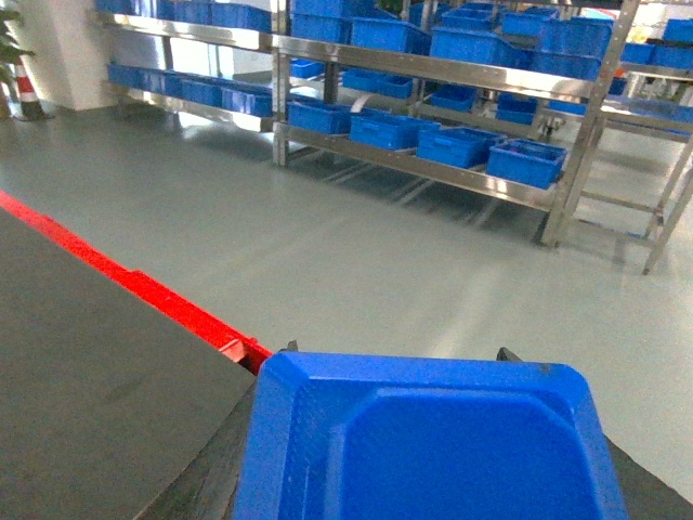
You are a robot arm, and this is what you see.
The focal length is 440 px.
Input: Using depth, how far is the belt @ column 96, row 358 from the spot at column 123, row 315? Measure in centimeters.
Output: 7.5 cm.
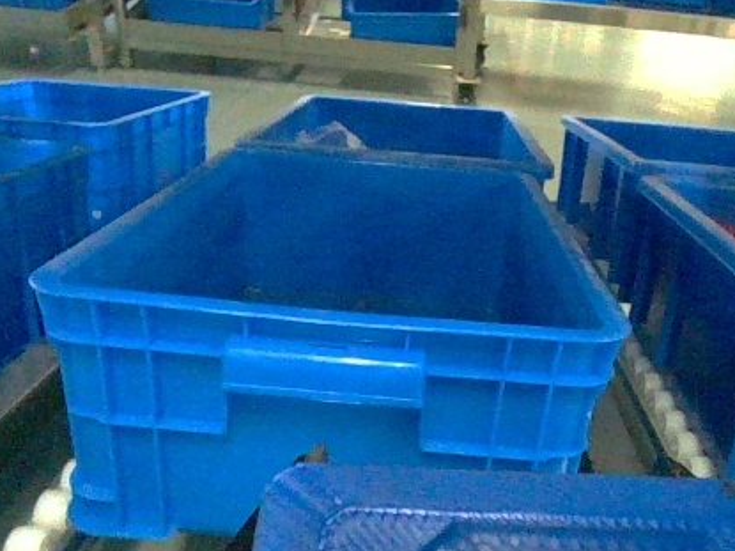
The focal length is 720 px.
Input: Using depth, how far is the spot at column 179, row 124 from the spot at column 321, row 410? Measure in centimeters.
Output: 81.9 cm.
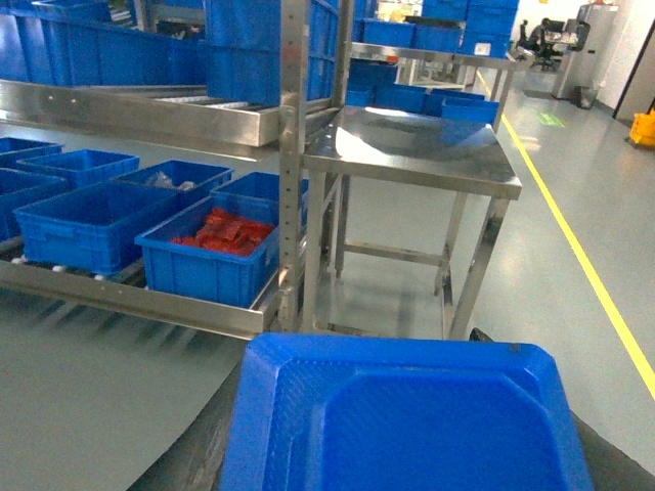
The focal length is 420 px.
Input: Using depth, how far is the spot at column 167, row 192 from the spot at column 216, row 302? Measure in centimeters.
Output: 61.1 cm.
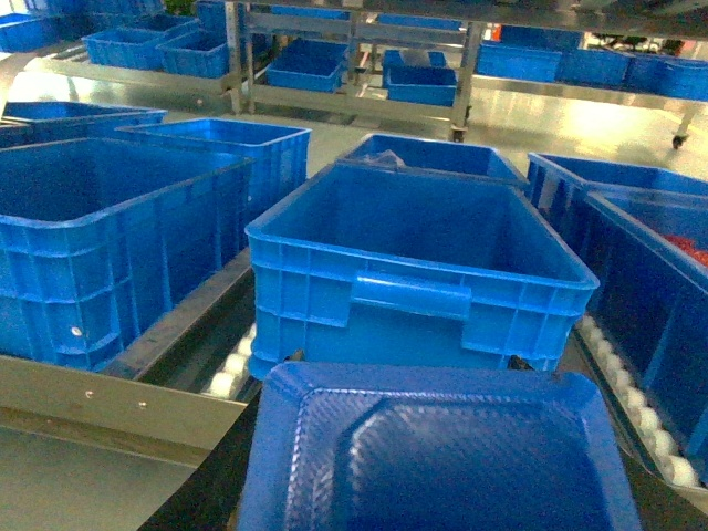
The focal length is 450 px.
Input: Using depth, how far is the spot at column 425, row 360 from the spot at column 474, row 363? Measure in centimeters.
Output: 4.5 cm.
